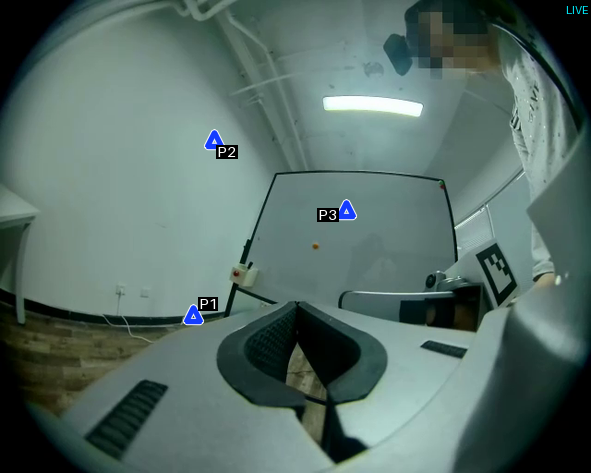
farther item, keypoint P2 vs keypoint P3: keypoint P2
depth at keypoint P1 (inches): 64.1
